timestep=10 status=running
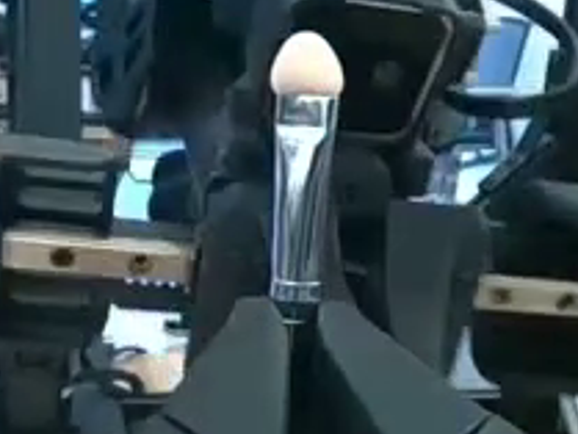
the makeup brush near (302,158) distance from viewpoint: 0.11 m.
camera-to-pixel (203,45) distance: 0.33 m.
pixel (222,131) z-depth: 0.26 m.
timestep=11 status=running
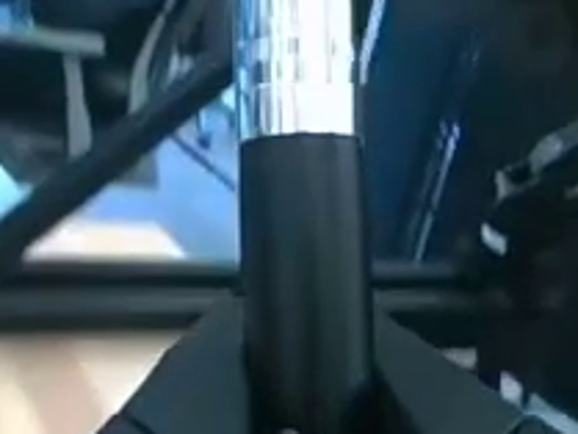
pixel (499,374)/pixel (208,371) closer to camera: Pixel (208,371).
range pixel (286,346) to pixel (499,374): 0.68 m.
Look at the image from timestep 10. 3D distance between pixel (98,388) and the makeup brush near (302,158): 0.55 m.
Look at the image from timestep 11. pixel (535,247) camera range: 0.73 m.
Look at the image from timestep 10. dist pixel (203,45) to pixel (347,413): 0.26 m.
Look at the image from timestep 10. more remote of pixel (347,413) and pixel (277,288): Pixel (277,288).
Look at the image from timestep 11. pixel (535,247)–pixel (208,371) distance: 0.68 m.
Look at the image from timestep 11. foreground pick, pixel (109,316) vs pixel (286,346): Pixel (286,346).
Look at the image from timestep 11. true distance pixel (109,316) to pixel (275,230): 0.48 m.
